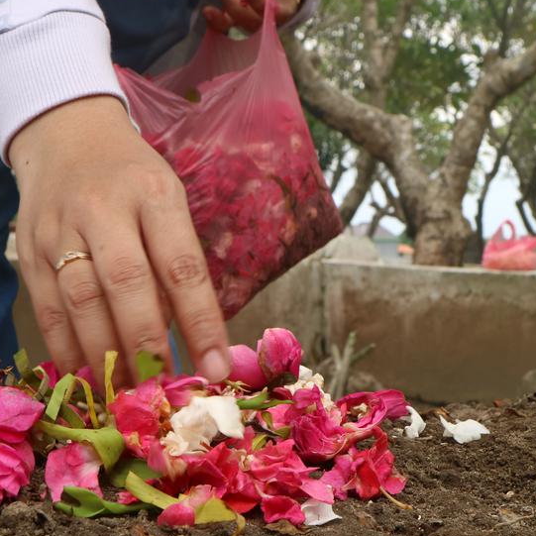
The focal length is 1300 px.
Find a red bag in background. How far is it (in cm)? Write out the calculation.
Position in the image: (240, 158)
Edges: (204, 36), (275, 276)
Apparent size = sqrt((275 - 204)**2 + (276 - 36)**2) = 250 px
Actual size ~ 21.7 cm
Depth = focal length * actual size / apparent size = 1300 * 21.7 / 250 = 112.8 cm
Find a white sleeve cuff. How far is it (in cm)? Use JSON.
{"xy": [41, 71], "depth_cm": 79.2}
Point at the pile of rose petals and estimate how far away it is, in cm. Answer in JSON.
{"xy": [143, 439], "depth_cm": 80.0}
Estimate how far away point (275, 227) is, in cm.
109.5
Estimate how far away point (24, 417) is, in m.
0.81
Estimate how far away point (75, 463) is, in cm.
79.9
